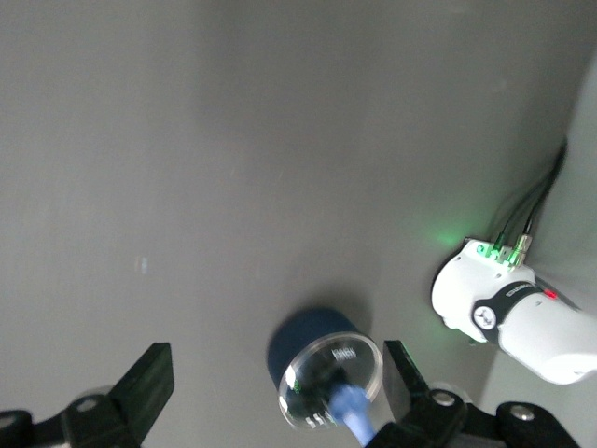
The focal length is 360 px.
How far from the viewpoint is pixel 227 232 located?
0.49 metres

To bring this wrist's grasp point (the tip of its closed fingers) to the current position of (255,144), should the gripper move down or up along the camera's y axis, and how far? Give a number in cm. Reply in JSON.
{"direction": "up", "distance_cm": 17.0}

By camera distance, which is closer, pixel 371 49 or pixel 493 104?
pixel 371 49

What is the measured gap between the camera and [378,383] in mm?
554

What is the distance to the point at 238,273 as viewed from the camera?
517 millimetres

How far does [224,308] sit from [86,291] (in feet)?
0.59

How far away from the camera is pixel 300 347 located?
51.4 centimetres

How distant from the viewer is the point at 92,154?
0.40m

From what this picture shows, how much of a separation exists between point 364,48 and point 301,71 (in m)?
0.10

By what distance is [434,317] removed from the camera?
0.71 metres

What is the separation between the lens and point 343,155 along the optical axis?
0.52m

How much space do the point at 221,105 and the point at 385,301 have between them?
431 millimetres

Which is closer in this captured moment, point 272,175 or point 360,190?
point 272,175

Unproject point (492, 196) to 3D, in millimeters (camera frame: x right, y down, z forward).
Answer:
(354, -58, 664)

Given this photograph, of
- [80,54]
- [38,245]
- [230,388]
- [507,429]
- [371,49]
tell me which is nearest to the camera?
[507,429]

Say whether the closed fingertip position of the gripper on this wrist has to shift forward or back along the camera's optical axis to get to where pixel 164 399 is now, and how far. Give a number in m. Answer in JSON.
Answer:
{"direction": "back", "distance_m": 0.021}

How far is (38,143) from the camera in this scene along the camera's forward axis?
0.38 meters

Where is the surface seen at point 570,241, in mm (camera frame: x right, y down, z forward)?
(516, 26, 687)

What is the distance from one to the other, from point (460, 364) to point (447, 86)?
59.4cm

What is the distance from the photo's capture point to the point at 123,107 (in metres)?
0.40

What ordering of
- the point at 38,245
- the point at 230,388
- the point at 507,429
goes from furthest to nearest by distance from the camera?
the point at 230,388
the point at 38,245
the point at 507,429

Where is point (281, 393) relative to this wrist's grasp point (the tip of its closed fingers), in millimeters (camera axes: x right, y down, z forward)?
(-19, 176, 354)

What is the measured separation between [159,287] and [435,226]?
1.505 ft

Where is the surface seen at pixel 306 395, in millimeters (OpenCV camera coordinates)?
(7, 250, 538)

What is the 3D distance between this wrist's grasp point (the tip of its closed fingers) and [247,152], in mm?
345

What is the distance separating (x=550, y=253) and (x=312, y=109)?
57.8 cm

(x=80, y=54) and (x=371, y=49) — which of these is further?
(x=371, y=49)
